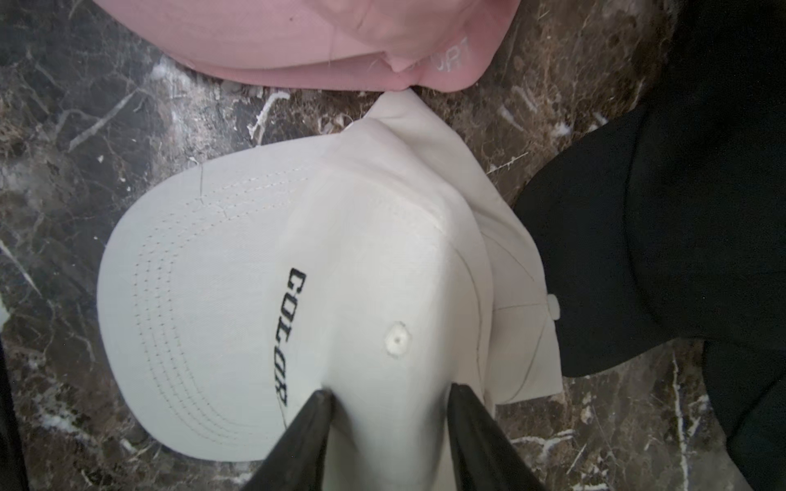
How big is the gap between the gripper tips and the off-white COLORADO cap seen at (x=204, y=298)? Use millimetres.
=> About 121 millimeters
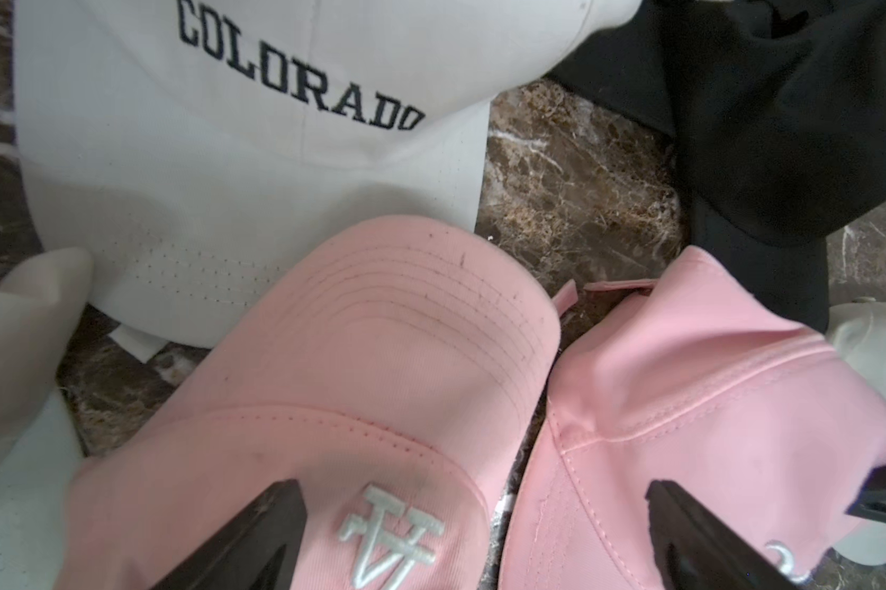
How big is the gap between the gripper tips and the pink caps seen at (x=353, y=363)? Use millimetres.
=> About 53 millimeters
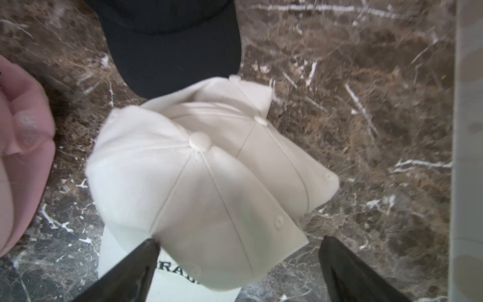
How big is the gap between the gripper tips and the off-white caps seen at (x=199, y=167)? Use millimetres.
=> About 49 millimeters
